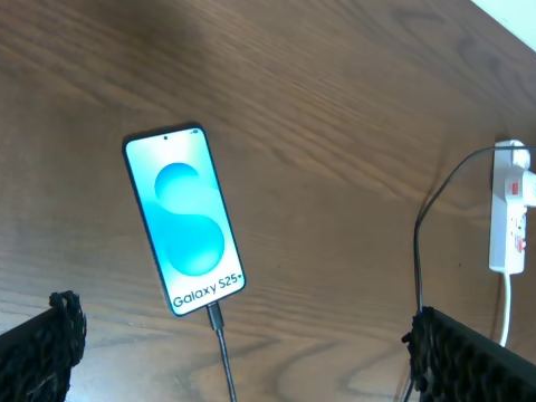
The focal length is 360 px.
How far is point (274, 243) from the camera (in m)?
0.369
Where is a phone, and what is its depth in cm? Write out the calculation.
Pixel: (166, 152)
Opposite edges: (160, 128), (210, 303)
Size in pixels = sqrt((210 - 160)^2 + (303 - 128)^2) = 182 px
Real size ≈ 16.1 cm
Distance from the camera = focal length * real size / size in pixels = 360 * 16.1 / 182 = 31.8 cm
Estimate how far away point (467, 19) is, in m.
0.556
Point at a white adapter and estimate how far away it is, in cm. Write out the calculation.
Pixel: (520, 193)
Opposite edges: (517, 273), (522, 150)
Size in pixels = sqrt((522 - 517)^2 + (273 - 150)^2) = 123 px
Real size ≈ 18.8 cm
Distance from the camera = focal length * real size / size in pixels = 360 * 18.8 / 123 = 55.0 cm
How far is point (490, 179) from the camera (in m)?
0.562
